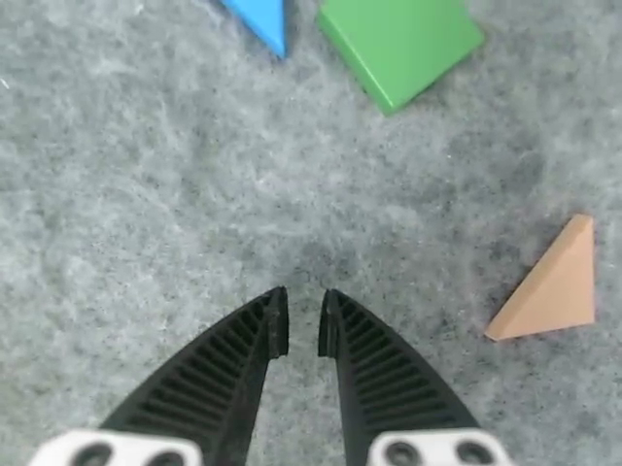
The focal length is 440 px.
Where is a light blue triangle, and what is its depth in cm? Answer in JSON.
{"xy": [261, 15], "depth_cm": 12.0}
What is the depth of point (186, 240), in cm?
13.1
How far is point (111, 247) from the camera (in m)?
0.129
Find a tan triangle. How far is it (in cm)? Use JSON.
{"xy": [549, 285], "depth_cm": 13.6}
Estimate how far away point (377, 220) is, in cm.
13.7
